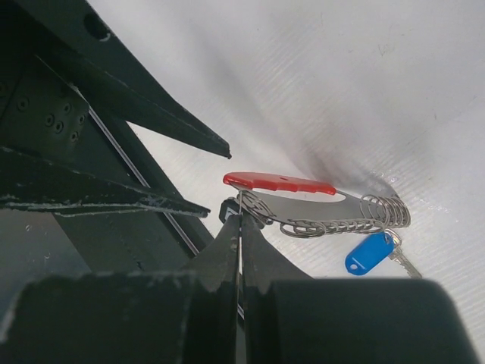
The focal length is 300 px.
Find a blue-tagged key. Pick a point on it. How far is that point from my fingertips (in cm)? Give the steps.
Where the fingertips would meet: pixel (240, 221), depth ~ 14.9 cm
Blue-tagged key: pixel (376, 246), depth ~ 25.5 cm
Ahead = object depth - fingertip depth = 25.5 - 14.9 = 10.6 cm
Right of the fingertips ~ 11.7 cm
Down from the fingertips ~ 3.5 cm
Straight-line distance = sqrt(ahead**2 + right**2 + down**2) = sqrt(10.6**2 + 11.7**2 + 3.5**2) = 16.2 cm
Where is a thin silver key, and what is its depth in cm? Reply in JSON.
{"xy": [396, 255], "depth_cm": 25.5}
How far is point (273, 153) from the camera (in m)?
0.276
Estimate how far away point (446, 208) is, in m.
0.237
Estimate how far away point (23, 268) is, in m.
0.408
